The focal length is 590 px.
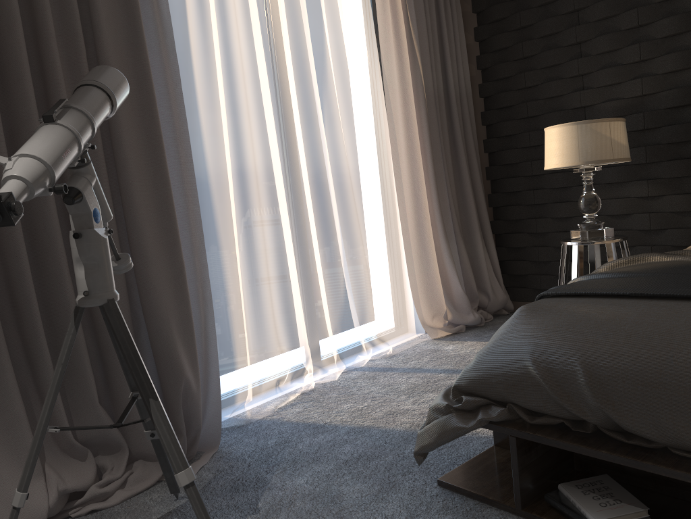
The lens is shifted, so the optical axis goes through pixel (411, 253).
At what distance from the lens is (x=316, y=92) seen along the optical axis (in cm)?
312

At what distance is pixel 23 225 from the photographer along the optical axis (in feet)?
6.51

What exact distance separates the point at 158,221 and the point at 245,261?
61cm

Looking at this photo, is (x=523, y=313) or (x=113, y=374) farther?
(x=113, y=374)

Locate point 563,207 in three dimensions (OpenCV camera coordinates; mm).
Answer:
(1016, -309, 3958)

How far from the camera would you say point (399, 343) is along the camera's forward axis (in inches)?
149

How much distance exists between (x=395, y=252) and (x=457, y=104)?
1.26m

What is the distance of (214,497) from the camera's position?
199 centimetres

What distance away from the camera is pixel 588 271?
12.9 ft

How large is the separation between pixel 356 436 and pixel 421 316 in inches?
60.6

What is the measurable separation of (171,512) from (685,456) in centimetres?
155

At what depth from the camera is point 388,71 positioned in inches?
143

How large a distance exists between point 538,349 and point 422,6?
9.65 feet

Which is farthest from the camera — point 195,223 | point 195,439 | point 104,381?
point 195,223

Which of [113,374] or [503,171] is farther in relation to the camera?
[503,171]

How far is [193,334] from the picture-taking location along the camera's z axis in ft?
7.59

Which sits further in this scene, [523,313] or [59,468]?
[59,468]

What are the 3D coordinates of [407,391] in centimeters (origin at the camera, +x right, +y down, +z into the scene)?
(-2, 67, 288)

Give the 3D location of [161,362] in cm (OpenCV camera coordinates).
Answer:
(-92, 40, 219)

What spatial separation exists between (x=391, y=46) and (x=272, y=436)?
7.83 feet

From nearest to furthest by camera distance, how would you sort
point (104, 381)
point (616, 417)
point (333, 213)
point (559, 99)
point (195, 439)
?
point (616, 417) → point (104, 381) → point (195, 439) → point (333, 213) → point (559, 99)

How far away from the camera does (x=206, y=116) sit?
2.62 metres

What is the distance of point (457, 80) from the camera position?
4251mm
